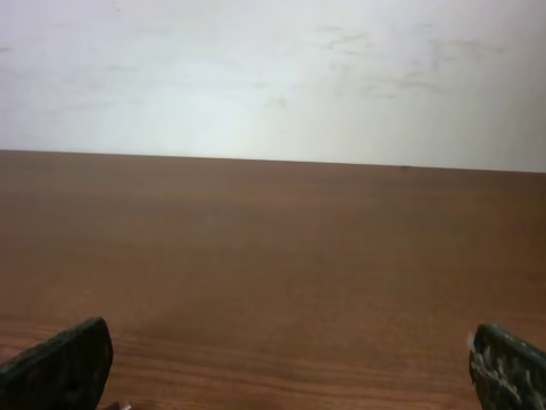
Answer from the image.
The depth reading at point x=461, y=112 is 21.7 inches.
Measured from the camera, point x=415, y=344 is 11.7 inches away.
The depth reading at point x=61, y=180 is 23.0 inches.
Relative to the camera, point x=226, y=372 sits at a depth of 11.1 inches.
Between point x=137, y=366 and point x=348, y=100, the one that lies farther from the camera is point x=348, y=100.
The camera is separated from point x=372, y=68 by 21.3 inches.
